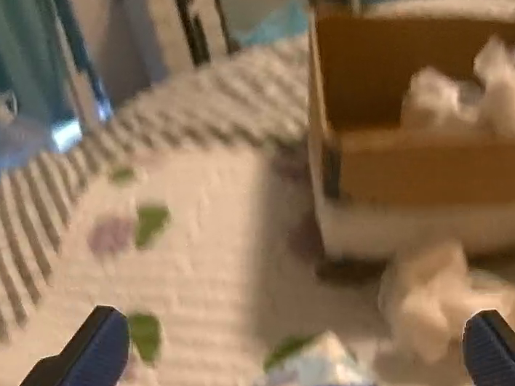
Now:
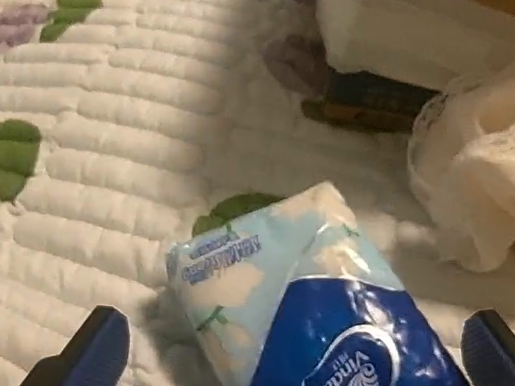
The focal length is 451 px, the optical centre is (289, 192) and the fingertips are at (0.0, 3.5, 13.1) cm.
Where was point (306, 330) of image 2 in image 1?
out of view
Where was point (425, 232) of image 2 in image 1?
[394, 345]
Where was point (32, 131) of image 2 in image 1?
[152, 317]
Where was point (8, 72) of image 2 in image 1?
[119, 273]
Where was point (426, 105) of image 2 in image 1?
[385, 269]
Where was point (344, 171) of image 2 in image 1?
[346, 314]
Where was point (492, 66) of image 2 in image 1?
[421, 237]
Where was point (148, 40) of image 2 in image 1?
[210, 241]
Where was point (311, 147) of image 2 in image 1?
[325, 302]
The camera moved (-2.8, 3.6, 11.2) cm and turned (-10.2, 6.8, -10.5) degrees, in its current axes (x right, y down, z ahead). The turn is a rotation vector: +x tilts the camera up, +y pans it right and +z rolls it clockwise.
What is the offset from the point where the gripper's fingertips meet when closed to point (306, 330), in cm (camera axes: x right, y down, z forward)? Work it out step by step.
Match in image 1: out of view, so can't triangulate
Depth: about 10.2 cm
Right of the camera = (x - centre x) * depth / focal length = (306 - 289) * 10.2 / 451 = 0.4 cm
Down from the camera = (y - centre y) * depth / focal length = (330 - 192) * 10.2 / 451 = 3.1 cm
Offset = (right, down, depth) - fingertips = (0.4, 3.1, 10.2) - (0.0, 3.5, 13.1) = (0.4, -0.4, -2.9) cm
Is that point where the fingertips would close? maybe
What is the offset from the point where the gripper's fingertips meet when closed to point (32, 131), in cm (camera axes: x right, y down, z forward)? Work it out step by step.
Match in image 1: (152, 317)
Lens distortion: too large to triangulate
Depth: about 16.0 cm
Right of the camera: about -10.4 cm
Down from the camera: about -2.5 cm
Offset = (right, down, depth) - fingertips = (-10.4, -2.5, 16.0) - (0.0, 3.5, 13.1) = (-10.4, -6.0, 2.9) cm
Is that point where the fingertips would close? no
